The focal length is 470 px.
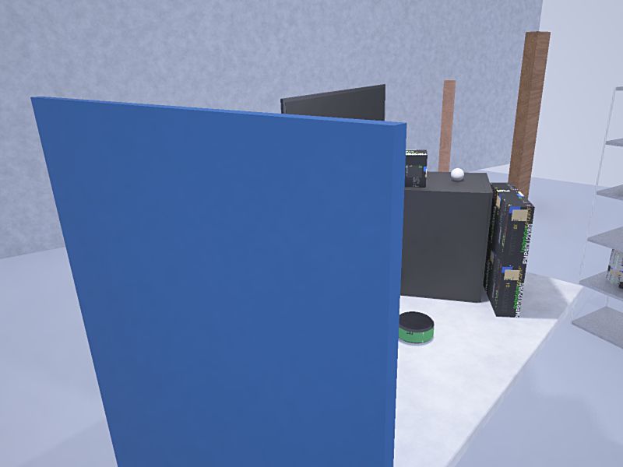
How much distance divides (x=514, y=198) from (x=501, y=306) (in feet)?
0.825

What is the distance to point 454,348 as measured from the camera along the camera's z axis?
988mm

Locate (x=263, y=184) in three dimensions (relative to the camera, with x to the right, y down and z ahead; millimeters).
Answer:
(-53, -55, 518)

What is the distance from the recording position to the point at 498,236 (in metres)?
1.098

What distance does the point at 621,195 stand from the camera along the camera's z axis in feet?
6.997

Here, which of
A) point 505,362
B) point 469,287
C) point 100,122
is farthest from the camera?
point 469,287

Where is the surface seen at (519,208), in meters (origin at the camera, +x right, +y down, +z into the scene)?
(0.449, -0.054, 1.002)

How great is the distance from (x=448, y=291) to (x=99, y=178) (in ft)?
2.743

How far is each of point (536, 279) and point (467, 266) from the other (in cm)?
27.5

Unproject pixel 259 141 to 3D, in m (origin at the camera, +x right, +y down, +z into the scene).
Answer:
(-0.056, -0.100, 0.502)

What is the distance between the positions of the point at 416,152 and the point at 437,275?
31.0 cm

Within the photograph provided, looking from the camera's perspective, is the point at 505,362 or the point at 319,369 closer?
the point at 319,369

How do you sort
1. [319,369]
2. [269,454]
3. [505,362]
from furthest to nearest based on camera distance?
[505,362], [269,454], [319,369]

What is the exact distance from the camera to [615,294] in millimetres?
2236

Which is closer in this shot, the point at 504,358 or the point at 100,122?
the point at 100,122

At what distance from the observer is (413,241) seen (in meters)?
1.151

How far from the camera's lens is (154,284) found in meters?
0.783

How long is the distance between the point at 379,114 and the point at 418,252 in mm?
589

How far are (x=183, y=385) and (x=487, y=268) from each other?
0.802m

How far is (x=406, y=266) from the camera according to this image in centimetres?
117.8

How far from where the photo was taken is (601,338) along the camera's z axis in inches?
91.66

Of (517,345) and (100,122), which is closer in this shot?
(100,122)

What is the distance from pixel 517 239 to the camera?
102.6cm
